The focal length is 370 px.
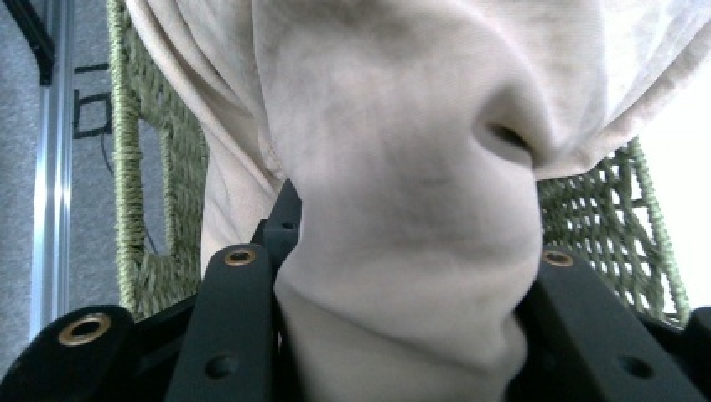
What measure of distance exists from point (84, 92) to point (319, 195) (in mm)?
1263

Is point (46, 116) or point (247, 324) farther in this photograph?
point (46, 116)

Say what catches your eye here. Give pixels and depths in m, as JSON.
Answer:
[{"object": "beige cloth", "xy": [403, 168], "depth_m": 0.059}]

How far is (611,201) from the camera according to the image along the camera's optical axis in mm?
195

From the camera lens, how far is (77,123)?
1.008 meters

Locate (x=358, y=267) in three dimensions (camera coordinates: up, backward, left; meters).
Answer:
(-0.011, -0.063, 0.000)

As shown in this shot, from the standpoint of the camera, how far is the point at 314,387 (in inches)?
2.48

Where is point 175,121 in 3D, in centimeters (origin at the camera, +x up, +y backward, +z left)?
(5.6, -25.2, 12.6)

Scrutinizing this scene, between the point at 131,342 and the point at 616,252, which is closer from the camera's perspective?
the point at 131,342

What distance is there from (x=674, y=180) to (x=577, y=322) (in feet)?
1.031

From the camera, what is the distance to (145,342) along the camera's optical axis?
6.8cm

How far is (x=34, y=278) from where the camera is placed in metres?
0.934

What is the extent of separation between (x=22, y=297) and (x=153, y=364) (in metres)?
1.206

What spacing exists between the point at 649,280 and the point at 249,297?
19.7 cm

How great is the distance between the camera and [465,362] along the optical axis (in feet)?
0.202

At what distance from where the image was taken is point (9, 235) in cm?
95.5

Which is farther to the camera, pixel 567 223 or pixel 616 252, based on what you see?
pixel 567 223

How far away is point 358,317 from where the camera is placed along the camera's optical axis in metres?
0.063
